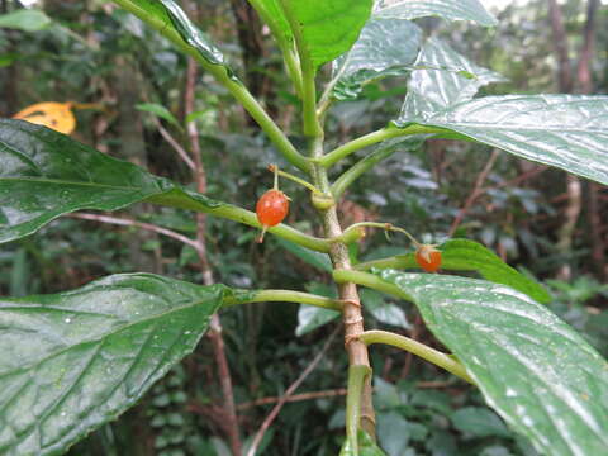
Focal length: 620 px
What's the depth to the small round fruit at column 271, row 208?
[a] 15.6 centimeters
[b] 7.1 centimeters
[c] 1.5 centimeters
[d] 3.2 centimeters
a
What's the camera depth reading for the large green leaf at column 470, row 262?
[a] 58.7 centimeters
[b] 16.7 centimeters
[c] 31.3 centimeters
[d] 110.1 centimeters
b
How distant is the small round fruit at column 271, row 208 from the large green leaf at column 470, row 262?
[a] 12.3 centimeters
[b] 5.6 centimeters
[c] 27.1 centimeters
[d] 59.6 centimeters
b
